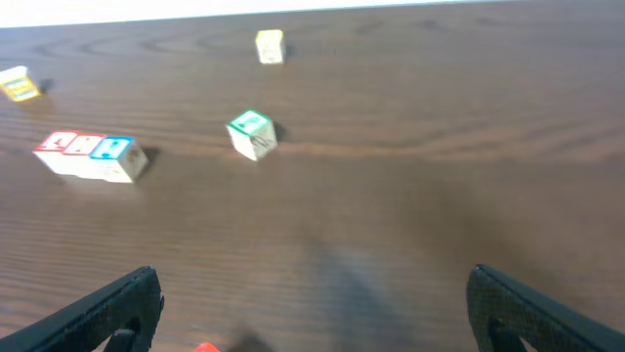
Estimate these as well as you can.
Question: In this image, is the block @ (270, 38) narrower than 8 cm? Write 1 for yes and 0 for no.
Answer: 1

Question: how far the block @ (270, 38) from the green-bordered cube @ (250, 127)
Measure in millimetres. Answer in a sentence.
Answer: Between the block @ (270, 38) and the green-bordered cube @ (250, 127), the distance is 171 mm.

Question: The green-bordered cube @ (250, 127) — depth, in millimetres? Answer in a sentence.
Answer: The camera sees the green-bordered cube @ (250, 127) at a depth of 279 mm.

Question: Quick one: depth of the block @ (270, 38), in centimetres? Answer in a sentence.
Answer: Seen from the camera, the block @ (270, 38) lies at a depth of 39.3 cm.

